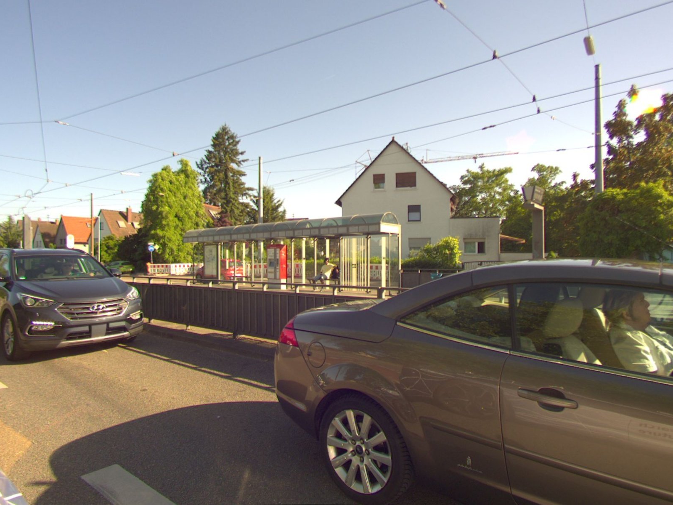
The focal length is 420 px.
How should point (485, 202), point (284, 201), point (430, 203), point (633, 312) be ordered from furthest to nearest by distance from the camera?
1. point (284, 201)
2. point (485, 202)
3. point (430, 203)
4. point (633, 312)

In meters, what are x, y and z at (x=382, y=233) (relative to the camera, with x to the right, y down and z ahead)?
(1.74, -0.70, 16.28)

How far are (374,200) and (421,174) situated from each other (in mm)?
4496

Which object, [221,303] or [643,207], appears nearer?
[221,303]

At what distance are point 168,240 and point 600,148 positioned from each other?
38304 mm

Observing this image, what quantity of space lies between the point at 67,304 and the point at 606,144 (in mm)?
27191

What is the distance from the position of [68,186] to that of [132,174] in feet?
52.8

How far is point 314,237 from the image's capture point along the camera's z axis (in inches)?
720

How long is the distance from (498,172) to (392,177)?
82.9 ft

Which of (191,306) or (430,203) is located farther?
(430,203)

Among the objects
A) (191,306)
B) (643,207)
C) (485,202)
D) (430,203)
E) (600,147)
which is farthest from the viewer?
(485,202)

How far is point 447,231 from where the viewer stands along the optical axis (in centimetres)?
3557

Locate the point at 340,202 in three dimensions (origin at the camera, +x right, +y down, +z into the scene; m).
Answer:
(0.29, -4.33, 37.62)

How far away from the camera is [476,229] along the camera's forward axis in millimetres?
34970

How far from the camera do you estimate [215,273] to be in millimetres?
22616

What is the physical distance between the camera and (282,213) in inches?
2532

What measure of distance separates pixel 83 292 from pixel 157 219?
4104 cm

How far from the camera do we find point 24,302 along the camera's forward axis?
5.76 m

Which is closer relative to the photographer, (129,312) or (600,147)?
(129,312)

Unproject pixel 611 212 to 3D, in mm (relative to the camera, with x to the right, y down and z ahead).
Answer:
(12423, -1774, 19770)

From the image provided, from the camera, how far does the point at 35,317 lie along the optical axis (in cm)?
580

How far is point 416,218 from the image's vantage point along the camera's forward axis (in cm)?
3651

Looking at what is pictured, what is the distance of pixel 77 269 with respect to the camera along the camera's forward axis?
8.29 m
